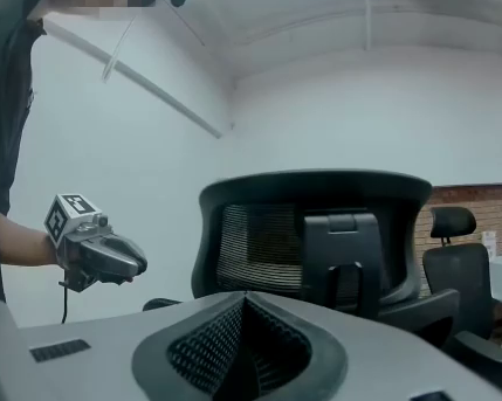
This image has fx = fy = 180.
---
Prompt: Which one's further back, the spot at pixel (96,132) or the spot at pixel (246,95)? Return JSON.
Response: {"answer": "spot at pixel (246,95)"}

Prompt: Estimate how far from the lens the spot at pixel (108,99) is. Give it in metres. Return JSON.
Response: {"answer_m": 0.85}

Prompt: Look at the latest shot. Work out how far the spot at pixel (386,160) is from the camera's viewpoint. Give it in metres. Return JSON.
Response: {"answer_m": 1.38}

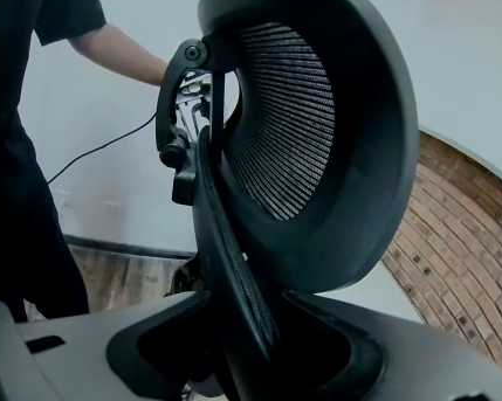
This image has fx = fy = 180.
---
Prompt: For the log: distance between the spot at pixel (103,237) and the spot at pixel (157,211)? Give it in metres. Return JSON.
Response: {"answer_m": 0.40}

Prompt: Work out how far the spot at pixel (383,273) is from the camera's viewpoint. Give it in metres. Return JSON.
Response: {"answer_m": 0.70}

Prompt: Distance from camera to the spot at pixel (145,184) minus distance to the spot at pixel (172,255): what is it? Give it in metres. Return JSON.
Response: {"answer_m": -0.30}

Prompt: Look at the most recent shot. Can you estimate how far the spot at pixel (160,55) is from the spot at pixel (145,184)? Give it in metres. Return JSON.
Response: {"answer_m": 0.58}

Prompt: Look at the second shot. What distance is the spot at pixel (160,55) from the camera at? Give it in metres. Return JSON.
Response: {"answer_m": 0.53}

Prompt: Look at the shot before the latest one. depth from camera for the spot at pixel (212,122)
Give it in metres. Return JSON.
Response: {"answer_m": 1.75}

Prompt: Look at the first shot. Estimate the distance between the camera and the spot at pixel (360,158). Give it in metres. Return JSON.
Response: {"answer_m": 1.48}

